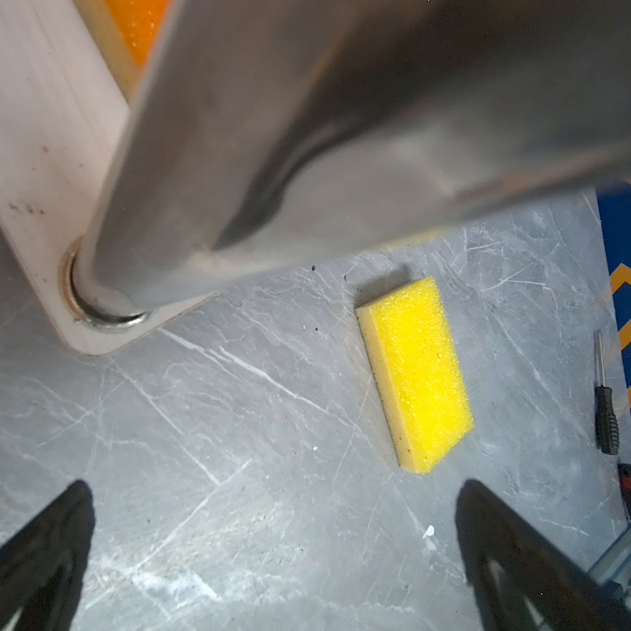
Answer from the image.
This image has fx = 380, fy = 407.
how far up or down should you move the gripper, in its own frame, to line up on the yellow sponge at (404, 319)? Move 55 millimetres down.
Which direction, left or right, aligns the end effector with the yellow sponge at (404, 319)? From what I can see, right.
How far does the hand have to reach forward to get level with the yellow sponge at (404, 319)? 175 millimetres.
